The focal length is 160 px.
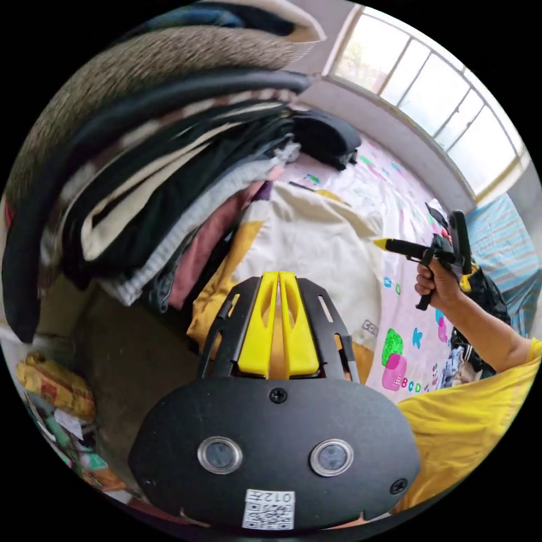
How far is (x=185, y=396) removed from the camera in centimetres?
4.4

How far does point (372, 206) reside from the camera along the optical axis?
35.11 inches

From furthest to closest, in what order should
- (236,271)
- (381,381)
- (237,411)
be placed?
(381,381)
(236,271)
(237,411)

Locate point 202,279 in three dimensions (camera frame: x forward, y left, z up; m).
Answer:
(0.330, 0.155, -0.007)

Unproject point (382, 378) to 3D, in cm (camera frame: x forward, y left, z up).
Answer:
(51.6, -48.6, -45.2)

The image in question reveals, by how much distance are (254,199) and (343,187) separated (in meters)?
0.816

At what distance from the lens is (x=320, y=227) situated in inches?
14.60

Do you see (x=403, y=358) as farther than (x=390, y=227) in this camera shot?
No

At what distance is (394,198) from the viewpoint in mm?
1066

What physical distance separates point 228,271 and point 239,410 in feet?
0.875

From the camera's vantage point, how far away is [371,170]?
114.3cm

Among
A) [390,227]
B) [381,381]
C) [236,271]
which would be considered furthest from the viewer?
[390,227]

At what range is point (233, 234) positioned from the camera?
0.349m

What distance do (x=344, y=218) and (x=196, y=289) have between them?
39.9 centimetres

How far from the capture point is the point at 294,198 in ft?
1.186

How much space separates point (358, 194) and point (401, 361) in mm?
1024

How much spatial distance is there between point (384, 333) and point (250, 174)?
78.4 cm

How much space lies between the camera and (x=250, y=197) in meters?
0.373

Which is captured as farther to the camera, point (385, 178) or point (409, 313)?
point (385, 178)

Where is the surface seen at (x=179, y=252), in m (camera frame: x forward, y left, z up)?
(0.274, 0.180, 0.047)

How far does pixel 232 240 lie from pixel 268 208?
4.46 inches

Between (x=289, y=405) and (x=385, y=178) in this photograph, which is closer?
(x=289, y=405)

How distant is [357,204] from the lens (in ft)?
2.785
